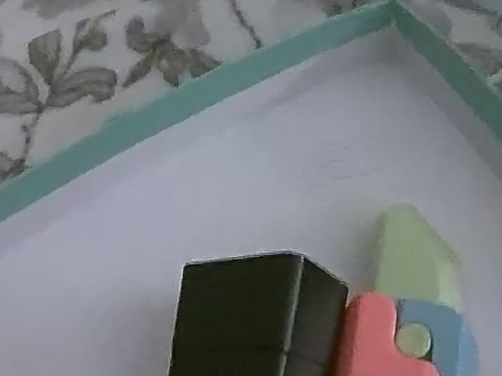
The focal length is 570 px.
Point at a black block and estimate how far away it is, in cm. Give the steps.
Position in the image: (258, 326)
Edges: (173, 338), (334, 362)
Size in the image = √((334 - 173)² + (362 - 338)²) = 163 px
True size ≈ 4.3 cm
Distance from the camera = focal length × true size / size in the image = 570 × 4.3 / 163 = 15.0 cm
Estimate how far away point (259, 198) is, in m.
0.193
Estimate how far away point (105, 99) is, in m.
0.232
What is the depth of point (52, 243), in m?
0.204
